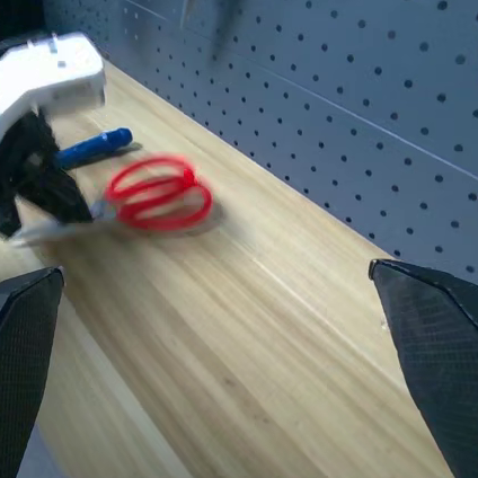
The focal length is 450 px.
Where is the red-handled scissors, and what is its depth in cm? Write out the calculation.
Location: (165, 189)
Edges: (104, 193), (211, 193)
Apparent span = 211 - 104 = 107 px
Physical span ~ 9.6 cm
Distance = focal length * physical span / apparent span = 450 * 9.6 / 107 = 40.4 cm
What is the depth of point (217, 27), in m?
0.416
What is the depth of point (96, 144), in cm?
43.3
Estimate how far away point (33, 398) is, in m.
0.085
